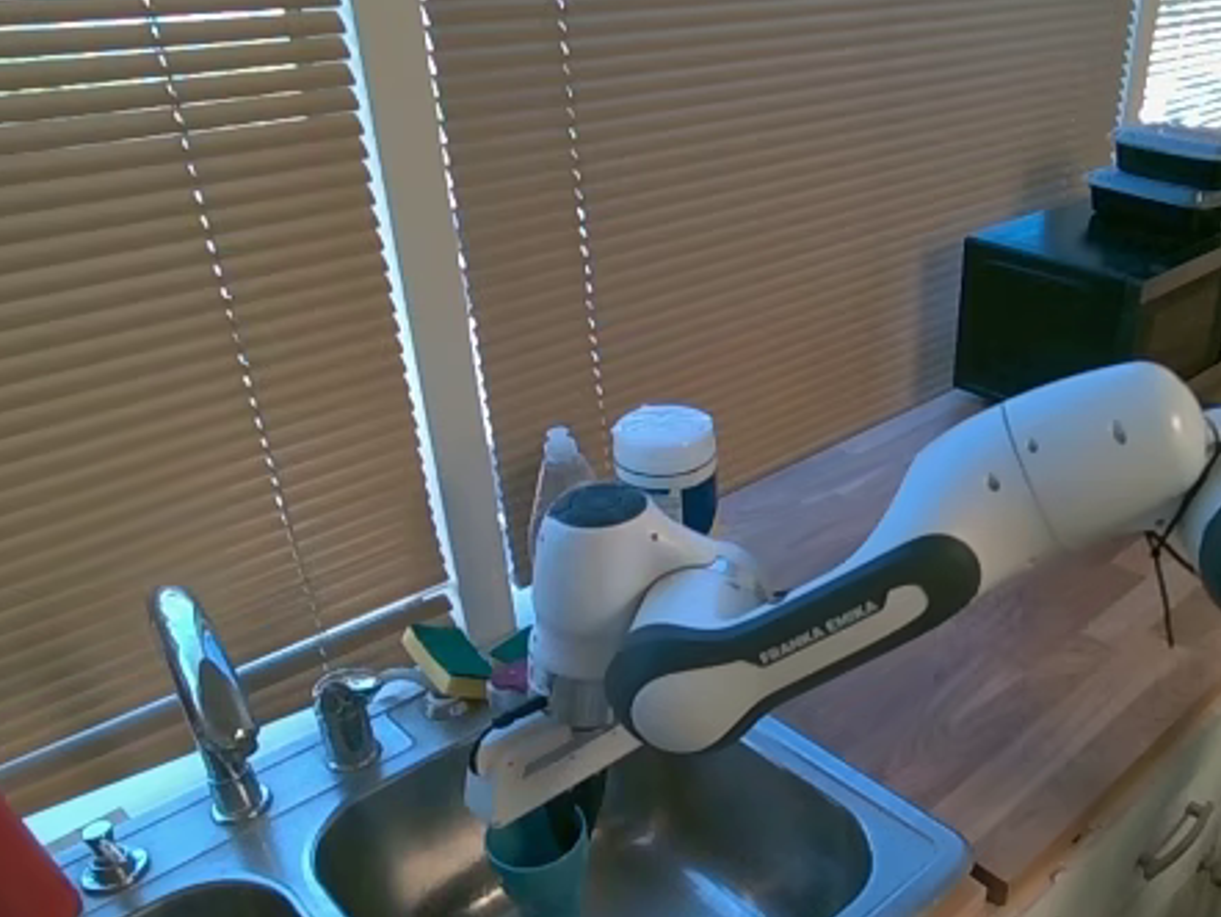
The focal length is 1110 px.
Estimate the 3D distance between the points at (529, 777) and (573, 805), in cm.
8.7
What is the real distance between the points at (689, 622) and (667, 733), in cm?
7.3
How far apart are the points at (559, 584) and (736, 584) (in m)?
0.125
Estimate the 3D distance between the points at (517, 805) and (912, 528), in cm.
38.7
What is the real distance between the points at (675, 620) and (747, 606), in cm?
6.6
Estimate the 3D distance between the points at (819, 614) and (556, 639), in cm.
22.3
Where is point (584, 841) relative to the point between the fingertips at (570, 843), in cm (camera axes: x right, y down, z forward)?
1.3, -0.4, -0.7
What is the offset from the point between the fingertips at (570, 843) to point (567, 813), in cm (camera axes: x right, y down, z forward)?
0.5, -3.8, -4.6
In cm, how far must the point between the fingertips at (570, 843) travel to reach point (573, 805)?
6.4
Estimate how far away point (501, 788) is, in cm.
83.1
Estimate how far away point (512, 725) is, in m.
0.831
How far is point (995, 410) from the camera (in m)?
0.717
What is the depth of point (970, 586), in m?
0.698
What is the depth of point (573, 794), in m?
0.918
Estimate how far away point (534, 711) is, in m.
0.839
